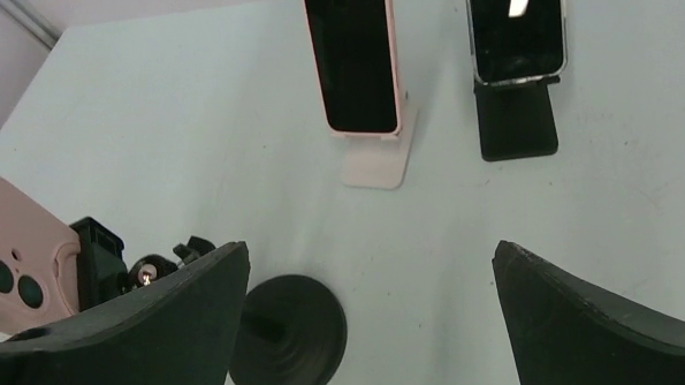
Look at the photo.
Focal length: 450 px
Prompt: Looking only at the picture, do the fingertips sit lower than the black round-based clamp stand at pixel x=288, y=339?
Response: No.

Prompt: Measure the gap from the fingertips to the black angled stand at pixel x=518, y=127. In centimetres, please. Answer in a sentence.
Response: The separation between the fingertips and the black angled stand at pixel x=518, y=127 measures 32.8 cm.

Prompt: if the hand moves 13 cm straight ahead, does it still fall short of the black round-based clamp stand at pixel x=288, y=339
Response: no

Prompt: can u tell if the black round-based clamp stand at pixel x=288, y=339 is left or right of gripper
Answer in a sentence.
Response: Measured against the claw, the black round-based clamp stand at pixel x=288, y=339 lies left.

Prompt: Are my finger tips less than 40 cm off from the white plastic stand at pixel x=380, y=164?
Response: yes

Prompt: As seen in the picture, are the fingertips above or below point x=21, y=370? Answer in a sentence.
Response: In the picture, the fingertips are above point x=21, y=370.

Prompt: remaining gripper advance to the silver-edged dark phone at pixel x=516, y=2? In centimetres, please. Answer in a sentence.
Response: The remaining forward travel before the fingers are even with the silver-edged dark phone at pixel x=516, y=2 is 26.9 cm.

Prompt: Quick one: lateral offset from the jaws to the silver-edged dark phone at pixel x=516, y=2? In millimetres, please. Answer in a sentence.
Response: In the left-right direction, the silver-edged dark phone at pixel x=516, y=2 is displaced from the claw by 116 mm right.

